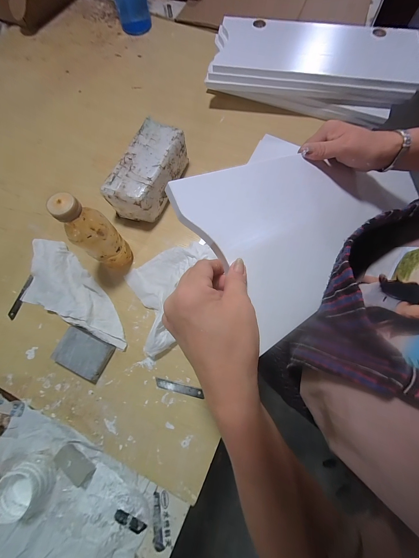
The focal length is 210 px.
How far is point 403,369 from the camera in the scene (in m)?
0.146

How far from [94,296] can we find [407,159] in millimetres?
591

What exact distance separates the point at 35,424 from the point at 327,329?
0.554 meters

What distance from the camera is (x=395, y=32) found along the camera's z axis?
1.713 ft

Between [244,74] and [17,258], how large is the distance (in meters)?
0.721

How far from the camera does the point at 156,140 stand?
45.0 centimetres

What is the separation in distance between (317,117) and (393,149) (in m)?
0.446

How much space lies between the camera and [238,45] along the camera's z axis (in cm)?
55.3

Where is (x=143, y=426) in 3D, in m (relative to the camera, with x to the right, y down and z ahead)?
(-0.124, 0.275, 0.407)

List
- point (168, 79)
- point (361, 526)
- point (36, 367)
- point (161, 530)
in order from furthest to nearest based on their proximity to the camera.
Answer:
1. point (168, 79)
2. point (36, 367)
3. point (161, 530)
4. point (361, 526)

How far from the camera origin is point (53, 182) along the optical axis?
55.3cm

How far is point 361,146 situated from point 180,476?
585mm

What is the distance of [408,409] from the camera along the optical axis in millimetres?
144

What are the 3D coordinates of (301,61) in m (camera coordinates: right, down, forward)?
(0.274, -0.649, 0.593)

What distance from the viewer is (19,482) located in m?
0.384

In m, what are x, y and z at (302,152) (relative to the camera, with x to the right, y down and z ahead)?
(0.124, -0.170, 0.272)

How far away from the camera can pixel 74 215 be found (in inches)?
11.85

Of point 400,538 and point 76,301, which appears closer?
point 400,538

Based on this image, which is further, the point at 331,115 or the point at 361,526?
the point at 331,115

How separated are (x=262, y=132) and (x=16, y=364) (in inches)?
31.92

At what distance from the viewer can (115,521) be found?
375 mm

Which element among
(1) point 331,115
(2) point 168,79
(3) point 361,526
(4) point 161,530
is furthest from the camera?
(2) point 168,79

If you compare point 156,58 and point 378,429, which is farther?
point 156,58
